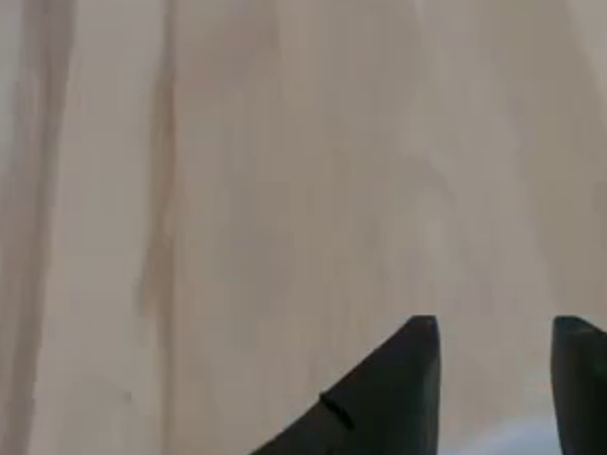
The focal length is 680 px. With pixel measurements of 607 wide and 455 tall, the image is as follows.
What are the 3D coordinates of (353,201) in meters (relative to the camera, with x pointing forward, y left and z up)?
(0.270, -0.021, 0.010)

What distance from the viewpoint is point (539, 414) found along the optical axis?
221 mm

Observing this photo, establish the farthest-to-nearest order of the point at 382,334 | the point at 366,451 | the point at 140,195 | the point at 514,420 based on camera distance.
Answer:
1. the point at 140,195
2. the point at 382,334
3. the point at 514,420
4. the point at 366,451

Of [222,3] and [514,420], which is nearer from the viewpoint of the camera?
[514,420]

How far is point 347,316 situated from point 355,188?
0.177ft

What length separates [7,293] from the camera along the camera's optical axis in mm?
270

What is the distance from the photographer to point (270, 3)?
327mm

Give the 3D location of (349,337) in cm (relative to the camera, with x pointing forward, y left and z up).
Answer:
(24.4, -1.7, -3.9)

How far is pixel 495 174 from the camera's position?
26.8cm

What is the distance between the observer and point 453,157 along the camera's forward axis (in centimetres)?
27.4

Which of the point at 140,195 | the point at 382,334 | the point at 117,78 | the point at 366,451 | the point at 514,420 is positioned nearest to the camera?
the point at 366,451

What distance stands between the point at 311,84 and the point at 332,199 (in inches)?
2.35

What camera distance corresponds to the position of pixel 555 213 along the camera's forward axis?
0.838ft

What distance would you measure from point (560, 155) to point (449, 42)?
3.00 inches

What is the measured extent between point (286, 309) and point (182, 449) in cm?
5.8

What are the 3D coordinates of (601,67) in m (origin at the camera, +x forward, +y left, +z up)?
(0.287, -0.135, 0.073)

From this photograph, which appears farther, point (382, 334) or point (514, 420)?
point (382, 334)

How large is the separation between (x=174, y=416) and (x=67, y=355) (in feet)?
0.149

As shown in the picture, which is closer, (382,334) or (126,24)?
(382,334)

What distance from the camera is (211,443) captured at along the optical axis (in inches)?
9.16

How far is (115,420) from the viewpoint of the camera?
0.241 m

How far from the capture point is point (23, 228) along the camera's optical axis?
0.927ft
